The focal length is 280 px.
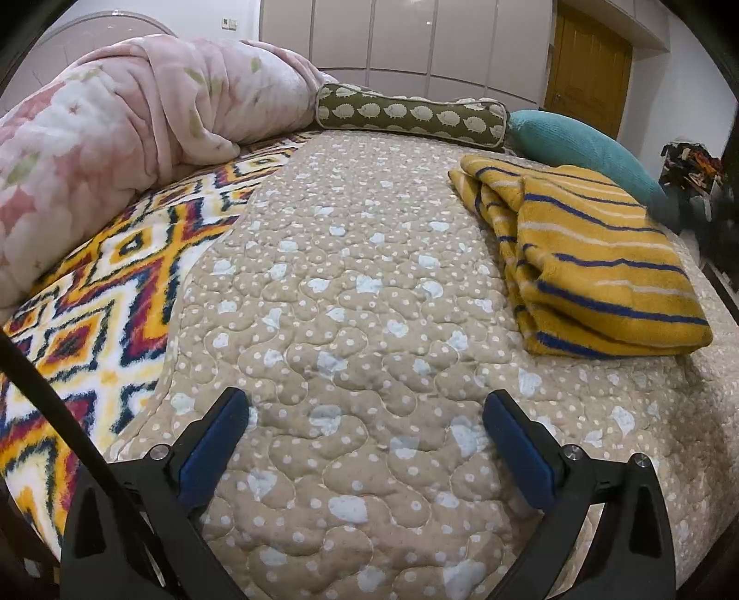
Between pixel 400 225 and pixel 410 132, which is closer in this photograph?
pixel 400 225

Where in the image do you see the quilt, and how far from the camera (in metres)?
(351, 300), 0.153 metres

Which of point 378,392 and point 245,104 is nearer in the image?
point 378,392

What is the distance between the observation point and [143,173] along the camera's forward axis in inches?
10.35

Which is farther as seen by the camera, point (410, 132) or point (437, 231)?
point (410, 132)

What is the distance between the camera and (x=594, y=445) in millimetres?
91

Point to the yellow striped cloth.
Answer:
[596,258]

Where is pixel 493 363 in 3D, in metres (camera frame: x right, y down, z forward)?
(0.062, 0.026, 0.128)

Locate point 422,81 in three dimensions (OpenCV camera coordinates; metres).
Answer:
(0.392, -1.629, 1.519)

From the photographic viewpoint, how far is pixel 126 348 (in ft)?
0.392

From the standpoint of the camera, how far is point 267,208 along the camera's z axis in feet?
0.736

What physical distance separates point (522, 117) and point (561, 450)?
2.042 feet

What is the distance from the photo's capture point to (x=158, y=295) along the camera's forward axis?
0.501ft

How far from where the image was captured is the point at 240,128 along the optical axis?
0.371 meters

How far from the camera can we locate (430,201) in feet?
0.857

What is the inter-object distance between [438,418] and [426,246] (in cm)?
13.0

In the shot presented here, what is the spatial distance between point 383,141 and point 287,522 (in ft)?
1.770

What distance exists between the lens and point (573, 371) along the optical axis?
124mm
